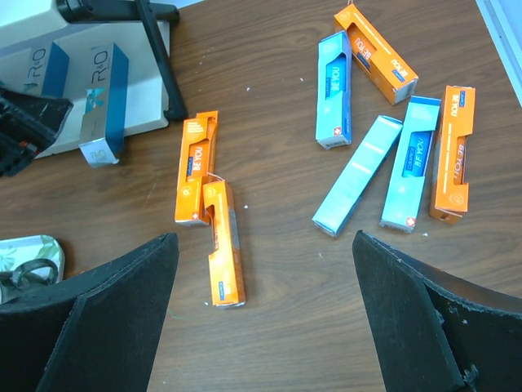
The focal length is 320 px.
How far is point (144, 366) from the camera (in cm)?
11.1
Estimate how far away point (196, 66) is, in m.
0.550
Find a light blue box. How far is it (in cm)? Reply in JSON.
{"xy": [334, 212], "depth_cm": 38.0}
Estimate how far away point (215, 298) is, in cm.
38.7
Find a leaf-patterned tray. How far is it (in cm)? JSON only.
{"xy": [17, 251], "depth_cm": 52.2}
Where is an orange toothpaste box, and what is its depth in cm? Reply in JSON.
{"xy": [388, 71], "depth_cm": 41.6}
